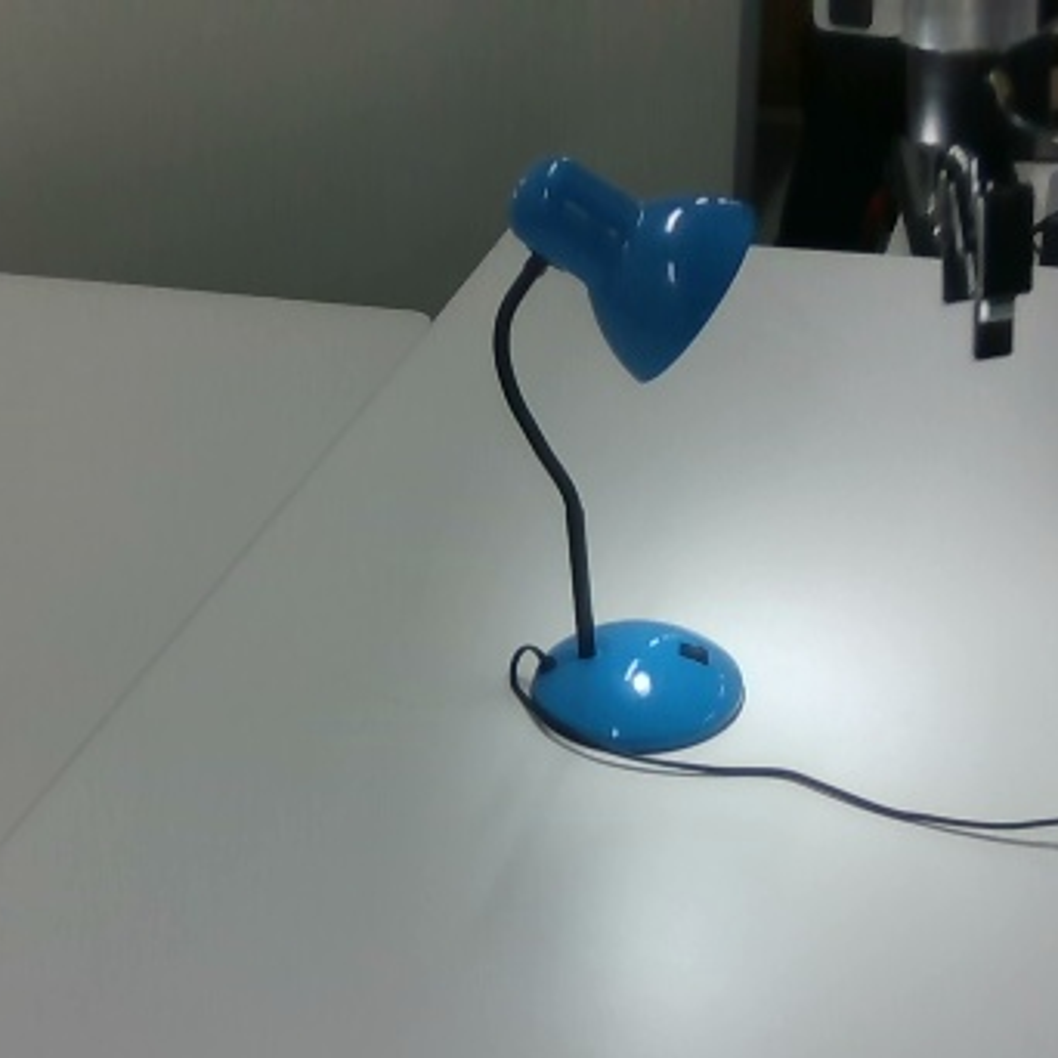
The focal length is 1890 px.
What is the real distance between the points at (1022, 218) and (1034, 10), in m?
0.103
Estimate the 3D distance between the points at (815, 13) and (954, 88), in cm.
9.6
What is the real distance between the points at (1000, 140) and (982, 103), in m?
0.023
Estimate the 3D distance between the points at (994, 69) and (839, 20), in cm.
8.9
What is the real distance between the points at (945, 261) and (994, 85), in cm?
14.6
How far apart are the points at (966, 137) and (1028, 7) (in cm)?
7.1
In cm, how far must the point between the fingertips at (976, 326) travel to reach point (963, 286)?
4.2
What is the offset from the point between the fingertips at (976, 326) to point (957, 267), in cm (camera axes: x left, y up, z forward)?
0.4, 4.0, 2.2
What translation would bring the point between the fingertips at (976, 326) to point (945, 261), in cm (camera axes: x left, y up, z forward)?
1.2, 4.3, 2.0
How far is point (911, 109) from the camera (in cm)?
103.0
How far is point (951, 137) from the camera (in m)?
1.013
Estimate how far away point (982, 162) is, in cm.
101.4
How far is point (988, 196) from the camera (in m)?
0.996
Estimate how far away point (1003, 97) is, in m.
0.995
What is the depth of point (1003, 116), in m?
1.000
